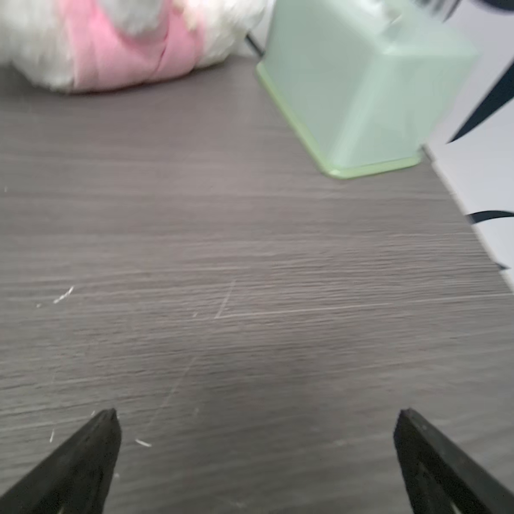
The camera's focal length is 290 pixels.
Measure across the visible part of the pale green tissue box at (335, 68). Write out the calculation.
Actual size ~ 18.3 cm
Opposite edges: (269, 31), (435, 124)
Size in pixels = sqrt((435 - 269)**2 + (124 - 31)**2) = 190 px
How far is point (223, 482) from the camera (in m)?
0.13
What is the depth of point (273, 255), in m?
0.20
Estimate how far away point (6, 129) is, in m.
0.21
